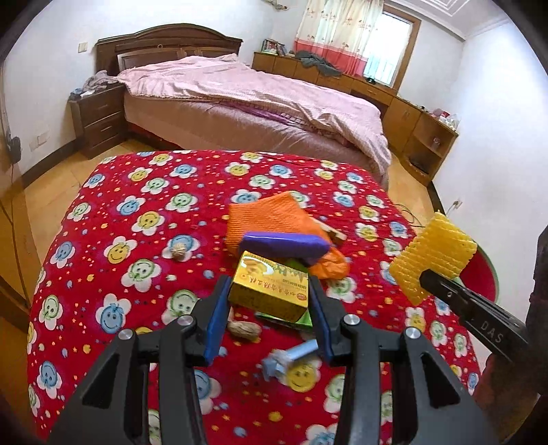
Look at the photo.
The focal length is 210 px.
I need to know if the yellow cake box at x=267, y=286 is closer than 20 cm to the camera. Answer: Yes.
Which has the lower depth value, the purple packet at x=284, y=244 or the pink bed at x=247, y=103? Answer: purple packet
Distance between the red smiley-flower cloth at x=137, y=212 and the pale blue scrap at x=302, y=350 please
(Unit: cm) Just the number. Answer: 24.0
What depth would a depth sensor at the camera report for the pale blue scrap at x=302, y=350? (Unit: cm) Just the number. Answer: 14.5
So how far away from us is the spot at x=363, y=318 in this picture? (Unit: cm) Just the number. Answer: 19.0
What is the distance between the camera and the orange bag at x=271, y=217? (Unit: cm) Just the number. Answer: 20.9
